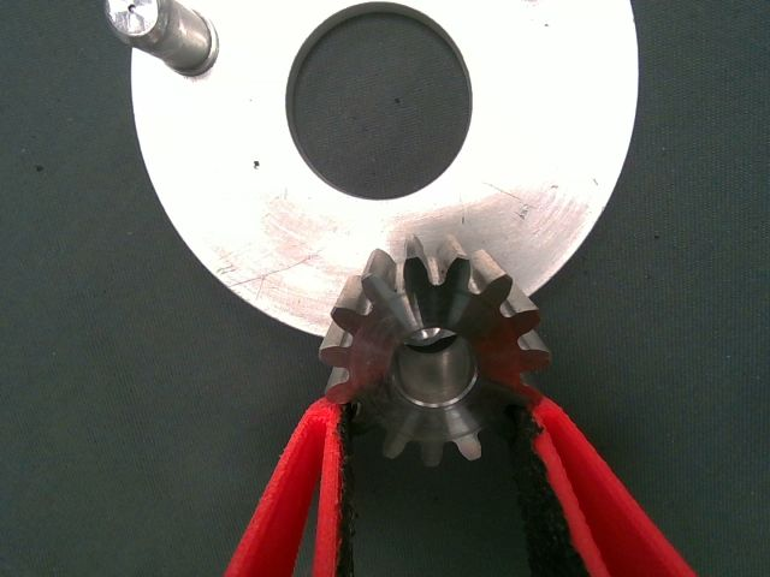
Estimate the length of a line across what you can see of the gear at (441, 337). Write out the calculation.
Actual span ≈ 3.8 cm
Opposite edges: (361, 419), (505, 273)
Apparent span = sqrt((505 - 361)^2 + (419 - 273)^2) = 205 px
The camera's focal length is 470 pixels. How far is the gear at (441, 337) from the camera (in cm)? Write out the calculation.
Depth = focal length * actual span / apparent span = 470 * 3.8 / 205 = 8.7 cm
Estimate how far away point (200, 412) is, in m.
0.160
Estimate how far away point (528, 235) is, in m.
0.135
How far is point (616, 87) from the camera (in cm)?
12.5
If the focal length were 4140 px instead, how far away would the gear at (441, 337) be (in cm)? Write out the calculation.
Depth = focal length * actual span / apparent span = 4140 * 3.8 / 205 = 76.7 cm
